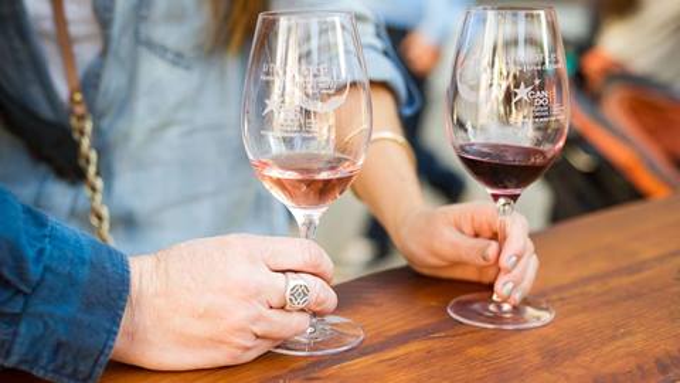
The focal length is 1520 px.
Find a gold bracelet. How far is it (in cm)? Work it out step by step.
Location: (395, 141)
Opposite edges: (373, 132), (417, 163)
Size in pixels = √((417 − 373)² + (163 − 132)²) = 54 px
Actual size ≈ 4.2 cm
Depth = focal length × actual size / size in pixels = 1520 × 4.2 / 54 = 118.2 cm
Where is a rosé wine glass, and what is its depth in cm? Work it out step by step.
Location: (308, 131)
Opposite edges: (302, 12), (319, 352)
Size in pixels = √((319 − 302)² + (352 − 12)²) = 340 px
Actual size ≈ 19.6 cm
Depth = focal length × actual size / size in pixels = 1520 × 19.6 / 340 = 87.6 cm
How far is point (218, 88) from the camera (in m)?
1.244
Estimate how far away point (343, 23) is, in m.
0.874
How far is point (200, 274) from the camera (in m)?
0.861
